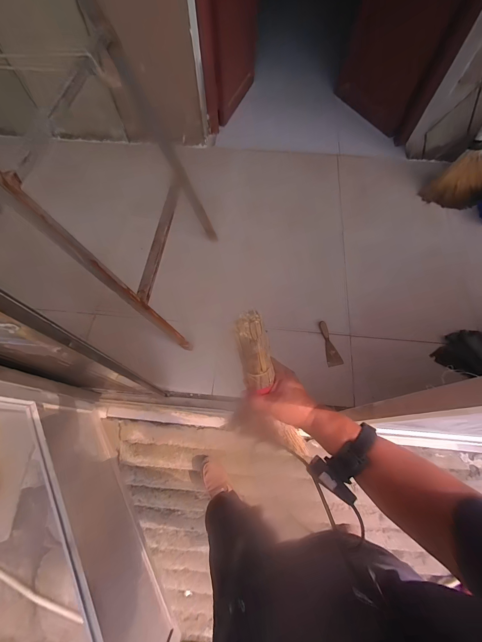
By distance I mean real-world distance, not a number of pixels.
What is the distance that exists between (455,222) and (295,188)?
92.3 centimetres

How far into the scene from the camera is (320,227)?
1708 mm

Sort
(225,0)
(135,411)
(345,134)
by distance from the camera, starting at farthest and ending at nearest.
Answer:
(345,134) > (225,0) > (135,411)

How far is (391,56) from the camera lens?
1.49 meters

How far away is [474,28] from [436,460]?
6.178 feet

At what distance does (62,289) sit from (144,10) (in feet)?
4.67

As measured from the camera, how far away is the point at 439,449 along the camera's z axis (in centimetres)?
103.6

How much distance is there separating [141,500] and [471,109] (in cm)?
236.3

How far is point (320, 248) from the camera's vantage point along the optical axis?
1749 mm

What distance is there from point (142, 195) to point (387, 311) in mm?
1760

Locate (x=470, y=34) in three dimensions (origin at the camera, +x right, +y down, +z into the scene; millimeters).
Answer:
(1036, -1297, 1187)

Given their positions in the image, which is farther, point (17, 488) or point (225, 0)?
point (225, 0)

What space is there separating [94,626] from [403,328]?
157.4 centimetres

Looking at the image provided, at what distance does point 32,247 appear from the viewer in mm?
1481

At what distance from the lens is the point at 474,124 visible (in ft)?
4.29

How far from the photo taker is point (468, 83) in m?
1.25

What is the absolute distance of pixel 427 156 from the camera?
1505mm

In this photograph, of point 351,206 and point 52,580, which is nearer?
point 52,580

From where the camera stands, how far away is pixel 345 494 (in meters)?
0.39

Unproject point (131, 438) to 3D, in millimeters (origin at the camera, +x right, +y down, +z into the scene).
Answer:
(-440, 474, 1060)

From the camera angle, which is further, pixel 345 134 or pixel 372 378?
pixel 345 134

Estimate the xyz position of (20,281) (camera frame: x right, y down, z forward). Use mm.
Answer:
(-1199, -217, 1428)

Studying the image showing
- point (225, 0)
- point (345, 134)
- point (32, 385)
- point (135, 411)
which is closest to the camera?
point (32, 385)
